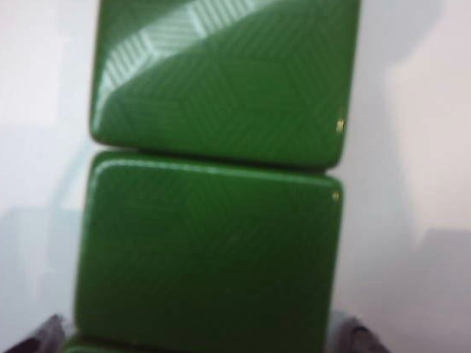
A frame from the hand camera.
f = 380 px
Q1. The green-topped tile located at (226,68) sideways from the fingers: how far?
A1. Right: 0.7 cm

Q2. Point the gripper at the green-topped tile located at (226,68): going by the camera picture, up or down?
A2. Up

